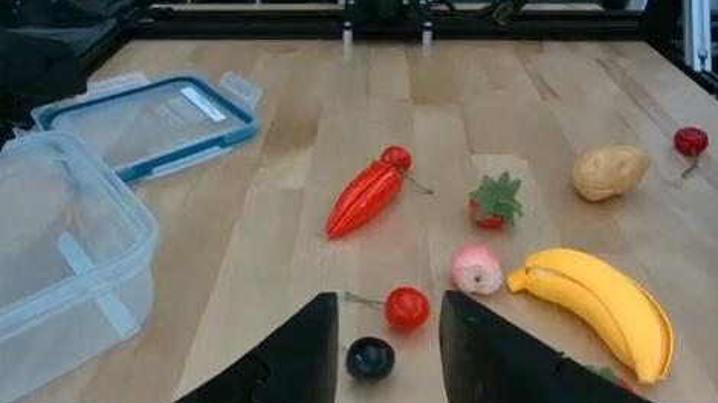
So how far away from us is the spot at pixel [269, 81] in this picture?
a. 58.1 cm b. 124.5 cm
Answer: a
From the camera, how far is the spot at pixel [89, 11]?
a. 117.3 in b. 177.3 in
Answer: a
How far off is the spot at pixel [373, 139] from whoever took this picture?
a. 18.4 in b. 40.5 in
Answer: a
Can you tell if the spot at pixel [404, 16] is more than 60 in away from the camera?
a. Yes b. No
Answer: b
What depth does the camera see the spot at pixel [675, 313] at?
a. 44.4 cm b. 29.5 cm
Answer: b
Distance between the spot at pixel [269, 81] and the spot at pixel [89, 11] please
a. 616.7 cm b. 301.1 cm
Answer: b
